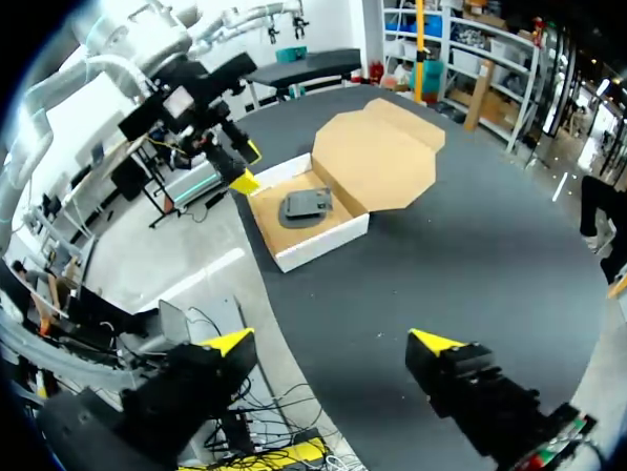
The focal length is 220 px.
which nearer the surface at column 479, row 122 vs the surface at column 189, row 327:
The surface at column 189, row 327.
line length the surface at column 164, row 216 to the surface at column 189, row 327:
47.6 in.
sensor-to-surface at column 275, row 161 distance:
19.5 in.
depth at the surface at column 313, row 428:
26.5 in.
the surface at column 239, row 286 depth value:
46.3 in.
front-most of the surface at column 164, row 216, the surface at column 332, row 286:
The surface at column 332, row 286.
